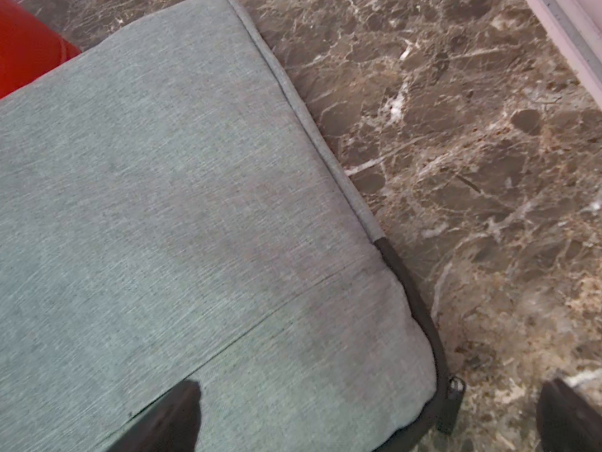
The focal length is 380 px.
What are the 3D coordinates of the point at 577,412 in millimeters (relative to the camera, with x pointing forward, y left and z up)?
(75, -59, -37)

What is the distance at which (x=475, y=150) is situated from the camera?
0.207 meters

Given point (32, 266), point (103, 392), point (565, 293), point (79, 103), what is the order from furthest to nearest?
point (79, 103) > point (32, 266) > point (103, 392) > point (565, 293)

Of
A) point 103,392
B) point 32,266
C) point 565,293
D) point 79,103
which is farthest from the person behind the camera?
point 79,103

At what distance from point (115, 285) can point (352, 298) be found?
130 millimetres

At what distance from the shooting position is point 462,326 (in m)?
0.191

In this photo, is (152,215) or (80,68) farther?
(80,68)

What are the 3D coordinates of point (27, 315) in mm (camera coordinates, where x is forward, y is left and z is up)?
(244, 147, -44)

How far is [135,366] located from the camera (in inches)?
8.38

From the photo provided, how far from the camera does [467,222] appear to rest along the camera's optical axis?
0.659 ft

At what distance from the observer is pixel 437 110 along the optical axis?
221mm

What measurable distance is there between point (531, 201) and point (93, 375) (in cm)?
24.6

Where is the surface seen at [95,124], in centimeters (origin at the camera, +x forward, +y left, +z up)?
(26.2, 12.7, 6.2)

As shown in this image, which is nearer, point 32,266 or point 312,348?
point 312,348

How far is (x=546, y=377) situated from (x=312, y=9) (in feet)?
0.877

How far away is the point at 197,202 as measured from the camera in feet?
0.733

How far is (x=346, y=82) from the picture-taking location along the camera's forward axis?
0.249 metres

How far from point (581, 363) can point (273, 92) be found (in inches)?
8.36

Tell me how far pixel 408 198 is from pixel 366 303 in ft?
0.218

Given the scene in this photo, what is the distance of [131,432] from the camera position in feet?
0.278

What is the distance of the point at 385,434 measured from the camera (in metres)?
0.173
